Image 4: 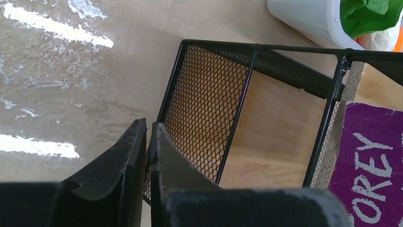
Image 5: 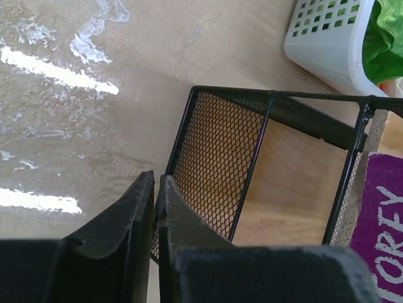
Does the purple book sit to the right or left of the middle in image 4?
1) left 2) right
2)
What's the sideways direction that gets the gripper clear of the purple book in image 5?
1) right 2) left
2)
